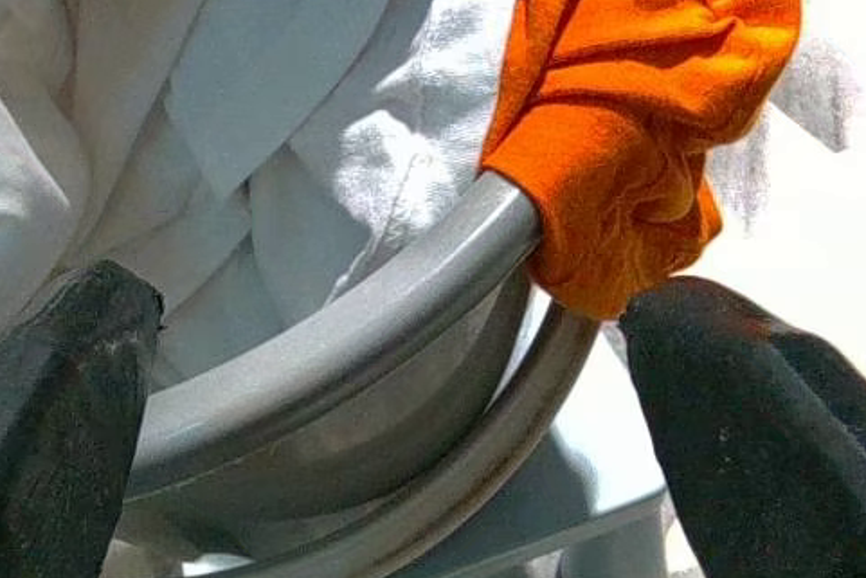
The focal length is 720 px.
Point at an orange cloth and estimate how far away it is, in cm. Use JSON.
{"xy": [645, 81], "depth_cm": 13.8}
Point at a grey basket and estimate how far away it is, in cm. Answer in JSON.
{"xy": [357, 325], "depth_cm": 12.7}
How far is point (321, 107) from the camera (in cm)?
16.3
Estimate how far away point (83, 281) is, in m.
0.093
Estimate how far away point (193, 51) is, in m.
0.161
